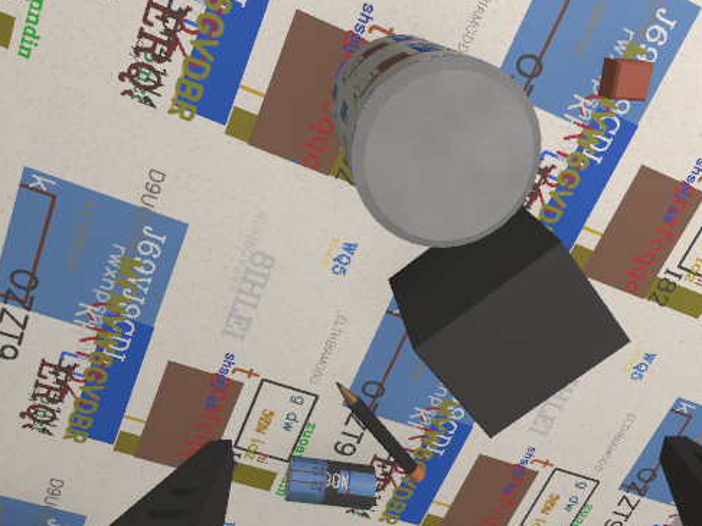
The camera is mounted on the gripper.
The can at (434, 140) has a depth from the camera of 9 inches.
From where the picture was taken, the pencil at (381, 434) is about 16 inches away.
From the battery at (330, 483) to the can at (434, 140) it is 9 inches.
